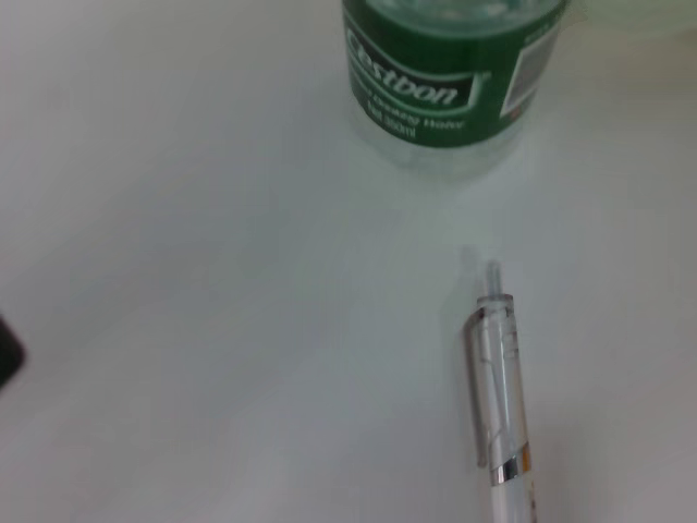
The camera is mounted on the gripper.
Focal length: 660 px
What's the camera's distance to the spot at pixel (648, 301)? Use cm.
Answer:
21.2 cm, roughly.
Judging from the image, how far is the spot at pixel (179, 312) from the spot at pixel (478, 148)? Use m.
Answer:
Estimated: 0.111 m.
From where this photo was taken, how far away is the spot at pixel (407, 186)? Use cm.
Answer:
Roughly 22.8 cm.
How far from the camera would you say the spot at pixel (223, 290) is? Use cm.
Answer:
The spot at pixel (223, 290) sits about 22.1 cm away.
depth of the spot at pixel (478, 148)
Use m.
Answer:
About 0.205 m.
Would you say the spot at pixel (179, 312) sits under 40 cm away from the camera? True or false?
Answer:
True.
